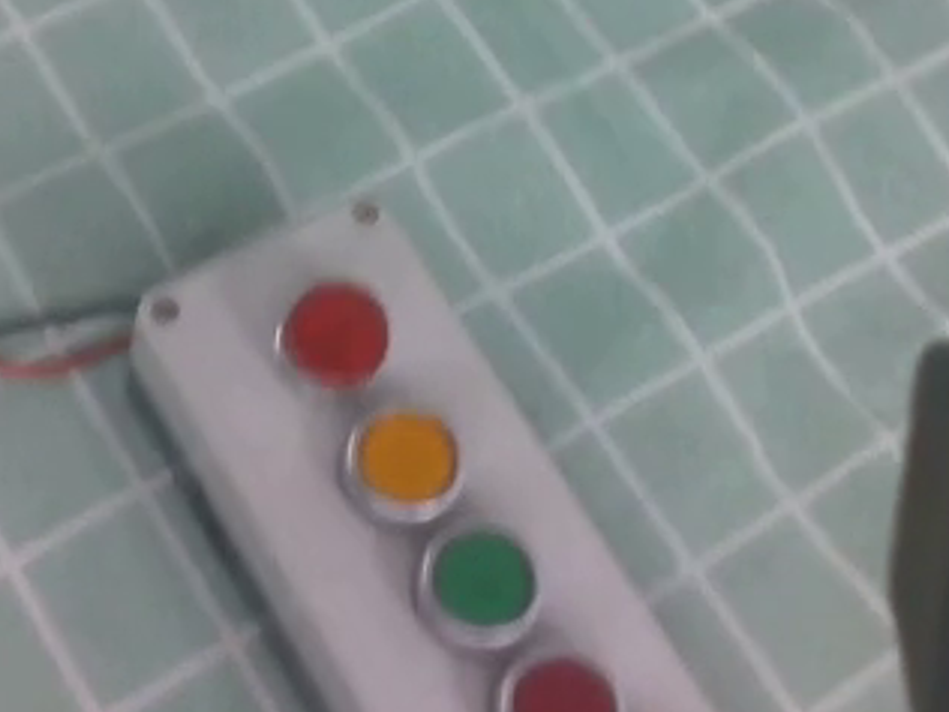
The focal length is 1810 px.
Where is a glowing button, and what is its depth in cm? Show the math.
Location: (400, 458)
Edge pixels: (403, 410), (403, 524)
Size in pixels = 524 − 410 = 114 px
True size ≈ 2.7 cm
Distance from the camera = focal length × true size / size in pixels = 1810 × 2.7 / 114 = 42.9 cm
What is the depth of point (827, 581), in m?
0.507
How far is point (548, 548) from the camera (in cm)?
43.6
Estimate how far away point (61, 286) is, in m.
0.512
